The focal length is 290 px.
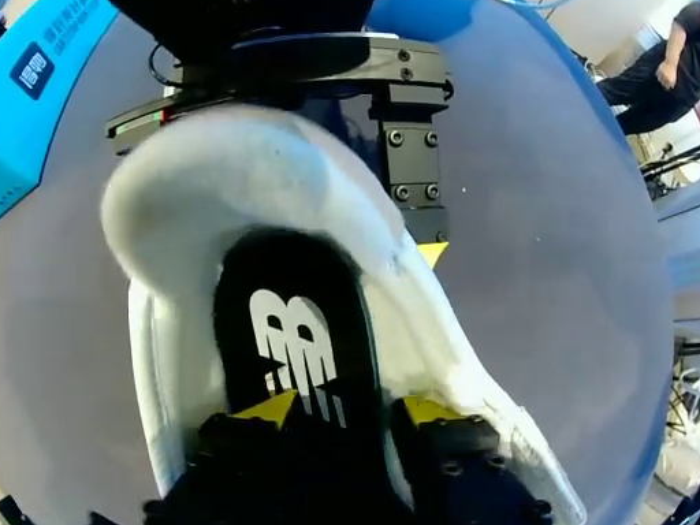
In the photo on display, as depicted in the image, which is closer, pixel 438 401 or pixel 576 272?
pixel 438 401

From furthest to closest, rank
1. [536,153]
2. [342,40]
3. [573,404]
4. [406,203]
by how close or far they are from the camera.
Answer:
[536,153]
[573,404]
[406,203]
[342,40]

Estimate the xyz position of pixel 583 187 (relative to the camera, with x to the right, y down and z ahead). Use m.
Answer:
(0.197, -0.067, 0.181)

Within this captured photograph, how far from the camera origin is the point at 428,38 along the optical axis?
0.194 metres

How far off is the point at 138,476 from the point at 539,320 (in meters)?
0.284

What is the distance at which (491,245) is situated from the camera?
160 millimetres

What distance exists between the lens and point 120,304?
5.21 inches

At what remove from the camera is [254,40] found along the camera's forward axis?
0.070 metres

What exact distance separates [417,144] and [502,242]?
0.099 m

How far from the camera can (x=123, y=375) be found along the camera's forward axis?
0.124 metres

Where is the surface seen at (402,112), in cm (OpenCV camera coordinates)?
(1.8, -5.3, 9.1)

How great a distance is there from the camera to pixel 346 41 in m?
0.074

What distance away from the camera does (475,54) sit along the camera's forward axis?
0.649ft

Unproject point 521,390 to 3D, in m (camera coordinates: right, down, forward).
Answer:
(0.108, 0.078, 0.145)

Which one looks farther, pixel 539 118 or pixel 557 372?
pixel 539 118

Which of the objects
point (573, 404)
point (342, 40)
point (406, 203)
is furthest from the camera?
point (573, 404)

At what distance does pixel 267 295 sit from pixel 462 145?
0.508ft

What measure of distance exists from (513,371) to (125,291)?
0.786 ft

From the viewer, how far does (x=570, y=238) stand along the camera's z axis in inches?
6.65

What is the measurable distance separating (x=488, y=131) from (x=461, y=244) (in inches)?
3.71

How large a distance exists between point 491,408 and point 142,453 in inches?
7.61

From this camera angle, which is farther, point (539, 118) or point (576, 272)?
point (539, 118)

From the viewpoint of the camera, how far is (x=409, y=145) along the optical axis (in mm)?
96
